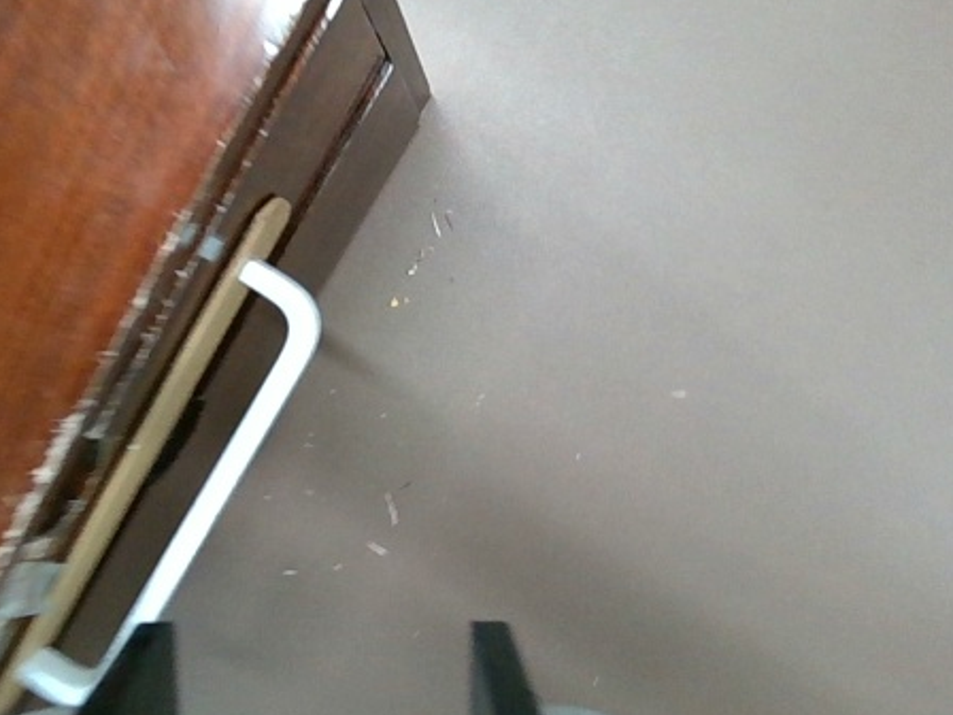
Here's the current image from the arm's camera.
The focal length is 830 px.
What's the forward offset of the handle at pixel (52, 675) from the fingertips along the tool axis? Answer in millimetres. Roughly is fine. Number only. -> 107
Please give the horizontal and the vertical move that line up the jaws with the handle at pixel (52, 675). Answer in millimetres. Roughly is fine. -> 98 left and 54 down
